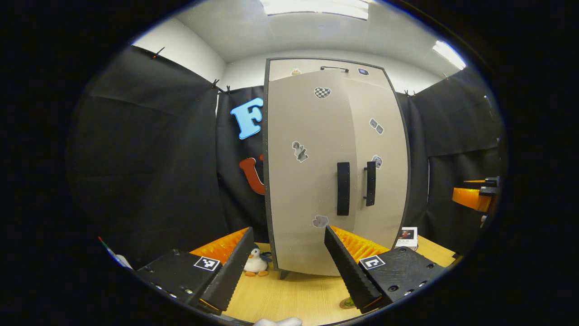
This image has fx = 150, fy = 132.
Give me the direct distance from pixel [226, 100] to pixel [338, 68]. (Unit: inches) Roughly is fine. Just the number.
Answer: 35
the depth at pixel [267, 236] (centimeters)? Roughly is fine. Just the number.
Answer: 105
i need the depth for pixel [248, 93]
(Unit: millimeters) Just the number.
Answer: 978
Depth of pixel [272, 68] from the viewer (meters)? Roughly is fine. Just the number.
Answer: 0.42
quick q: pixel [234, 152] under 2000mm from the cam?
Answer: yes
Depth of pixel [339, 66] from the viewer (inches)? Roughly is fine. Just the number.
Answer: 17
